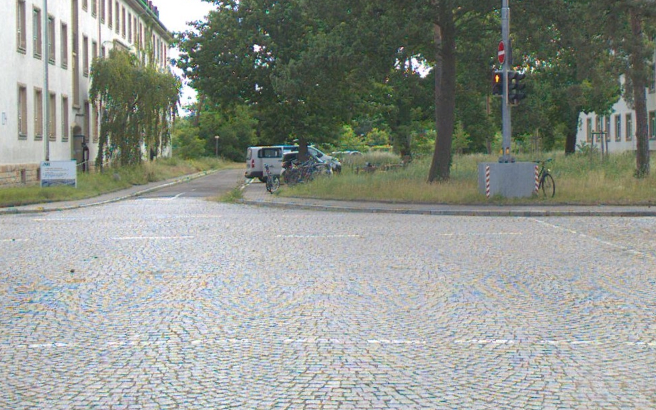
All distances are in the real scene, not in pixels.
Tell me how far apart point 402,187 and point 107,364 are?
24793 mm

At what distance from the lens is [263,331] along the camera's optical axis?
9.14m

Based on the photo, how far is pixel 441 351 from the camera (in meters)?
8.37

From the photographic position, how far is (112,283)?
12868mm

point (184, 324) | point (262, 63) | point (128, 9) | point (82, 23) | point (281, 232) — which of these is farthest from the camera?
point (128, 9)

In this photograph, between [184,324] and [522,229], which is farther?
[522,229]

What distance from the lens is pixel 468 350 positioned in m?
8.35

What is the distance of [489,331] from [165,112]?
5126 centimetres

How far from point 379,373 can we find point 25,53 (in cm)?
4099

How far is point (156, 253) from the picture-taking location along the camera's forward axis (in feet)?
54.8

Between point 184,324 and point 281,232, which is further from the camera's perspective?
point 281,232

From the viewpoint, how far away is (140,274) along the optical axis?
1364cm

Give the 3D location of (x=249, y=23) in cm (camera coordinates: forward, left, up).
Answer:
(4684, 343, 749)

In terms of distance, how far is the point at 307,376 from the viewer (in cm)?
745

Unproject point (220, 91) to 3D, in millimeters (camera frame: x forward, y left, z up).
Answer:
(48007, 4758, 4830)

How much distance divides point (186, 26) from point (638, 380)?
44.2m

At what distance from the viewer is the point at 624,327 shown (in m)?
9.52

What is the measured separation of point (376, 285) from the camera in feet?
40.1

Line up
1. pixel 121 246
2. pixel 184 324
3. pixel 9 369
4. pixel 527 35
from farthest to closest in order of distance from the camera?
pixel 527 35, pixel 121 246, pixel 184 324, pixel 9 369

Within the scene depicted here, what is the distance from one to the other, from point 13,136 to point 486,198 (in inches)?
881

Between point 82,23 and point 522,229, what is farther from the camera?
point 82,23

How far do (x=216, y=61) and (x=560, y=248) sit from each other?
34057 mm

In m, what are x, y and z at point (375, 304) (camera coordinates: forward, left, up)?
(10.89, -0.47, -0.95)
